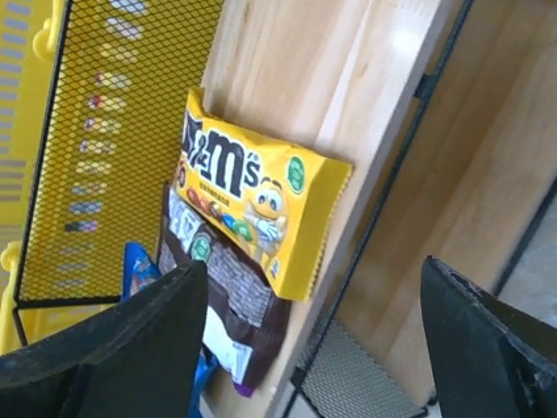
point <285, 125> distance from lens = 25.2 centimetres.
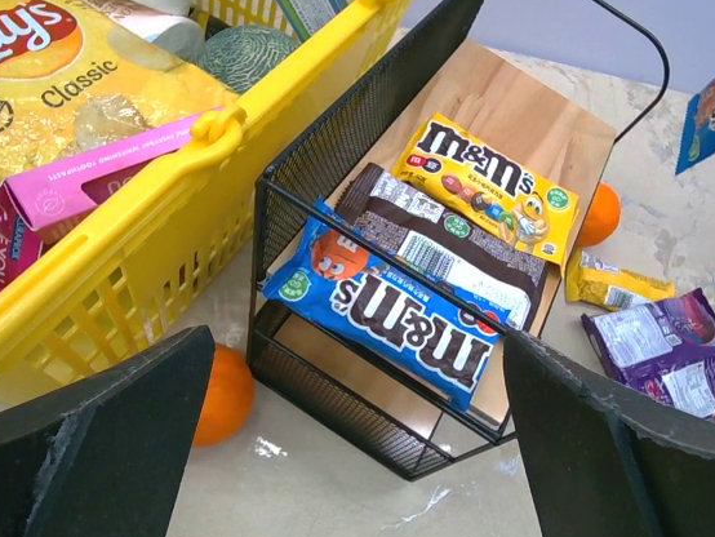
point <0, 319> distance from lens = 16.2 centimetres.
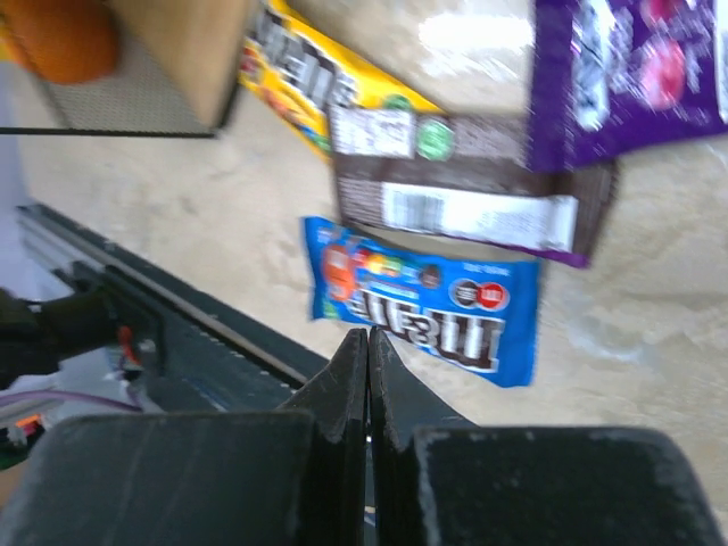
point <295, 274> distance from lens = 29.9 centimetres.
